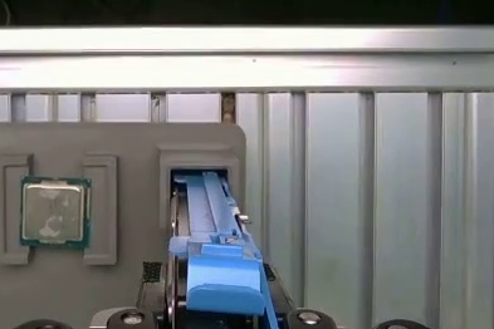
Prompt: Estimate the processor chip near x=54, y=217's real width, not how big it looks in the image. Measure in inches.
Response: Around 1.4 in across.

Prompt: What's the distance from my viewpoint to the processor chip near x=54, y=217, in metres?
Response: It's roughly 0.263 m from the lens.

